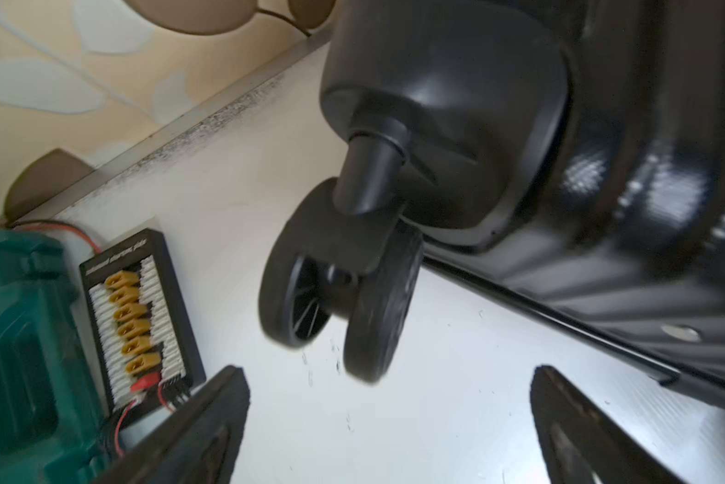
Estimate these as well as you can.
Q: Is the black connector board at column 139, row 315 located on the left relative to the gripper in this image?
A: Yes
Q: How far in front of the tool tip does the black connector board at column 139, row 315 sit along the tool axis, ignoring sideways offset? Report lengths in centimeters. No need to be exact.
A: 13 centimeters
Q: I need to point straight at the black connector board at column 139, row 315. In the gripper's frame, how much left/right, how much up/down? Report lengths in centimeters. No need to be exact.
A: 21 centimeters to the left and 11 centimeters down
